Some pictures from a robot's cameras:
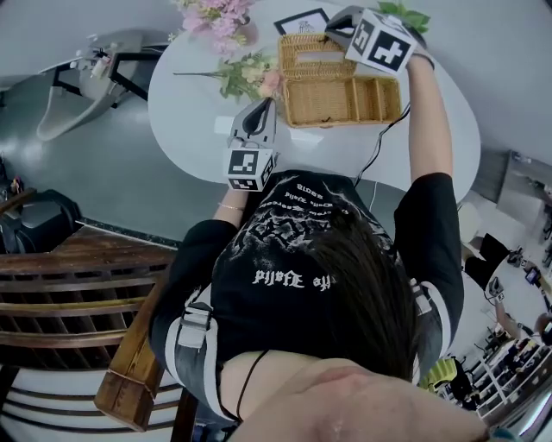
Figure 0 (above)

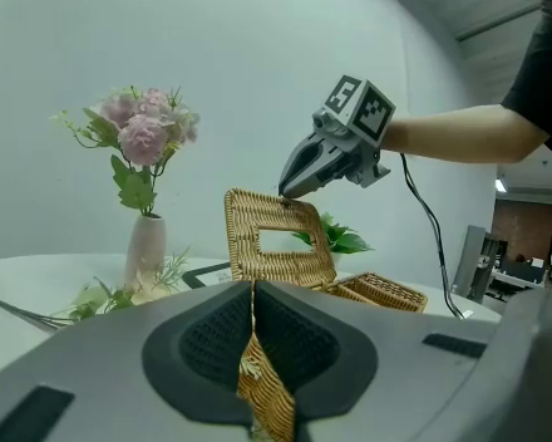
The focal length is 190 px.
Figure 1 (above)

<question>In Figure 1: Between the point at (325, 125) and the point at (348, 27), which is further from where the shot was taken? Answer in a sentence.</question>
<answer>Checking the point at (348, 27) against the point at (325, 125), the farther from the camera turns out to be the point at (348, 27).</answer>
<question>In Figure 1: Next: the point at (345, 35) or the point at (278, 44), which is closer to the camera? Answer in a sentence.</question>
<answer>Between the point at (345, 35) and the point at (278, 44), the one that comes first in depth is the point at (278, 44).</answer>
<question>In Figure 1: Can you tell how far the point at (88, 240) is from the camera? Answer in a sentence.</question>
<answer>Along the camera's viewing axis, the point at (88, 240) is 0.365 meters out.</answer>
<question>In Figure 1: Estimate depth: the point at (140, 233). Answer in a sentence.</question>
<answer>The point at (140, 233) has a depth from the camera of 0.231 meters.</answer>
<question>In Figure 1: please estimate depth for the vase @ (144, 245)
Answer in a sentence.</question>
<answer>Measured from the camera, the vase @ (144, 245) is 0.231 meters away.</answer>
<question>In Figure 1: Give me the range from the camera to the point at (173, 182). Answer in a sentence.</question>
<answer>The camera depth at the point at (173, 182) is 0.423 meters.</answer>
